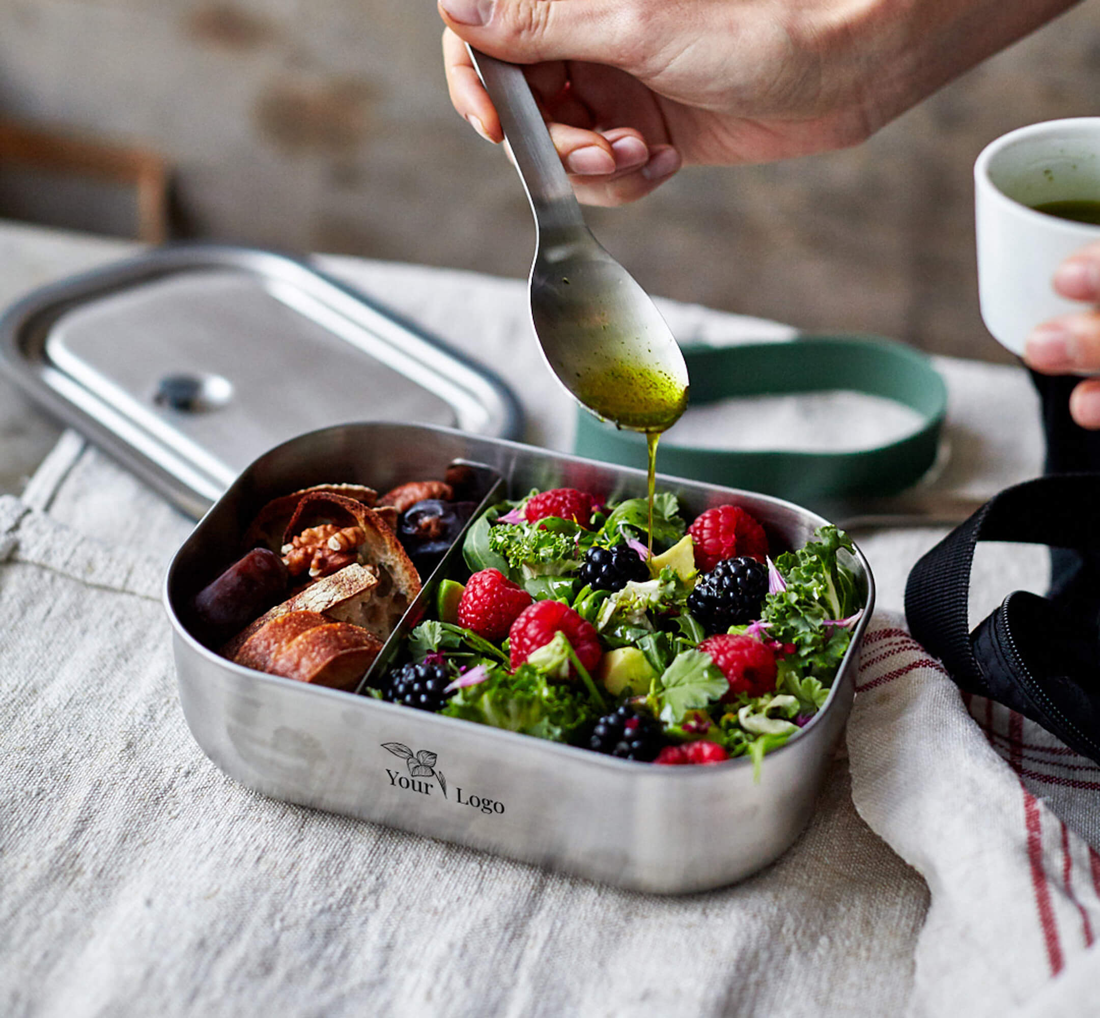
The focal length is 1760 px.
### Give an estimate of the distance between the stainless steel lunch box at 483,758 and the metal spoon at 583,282.
~168 millimeters

### Give an estimate of the distance between the walnut half at 322,549 and the blackberry at 729,594.
~123 millimeters

### Give an estimate of the distance between the raspberry at 545,629 and the date fruit at 241,593.
~91 millimeters

### Give an estimate of the distance between the spot at pixel 377,462 and the spot at pixel 127,833.
~147 millimeters

### Give an estimate of the distance between the spot at pixel 350,823 and the spot at pixel 633,384.
~156 millimeters

### Find out if the metal spoon is farther than 710 millimeters from the camera
No

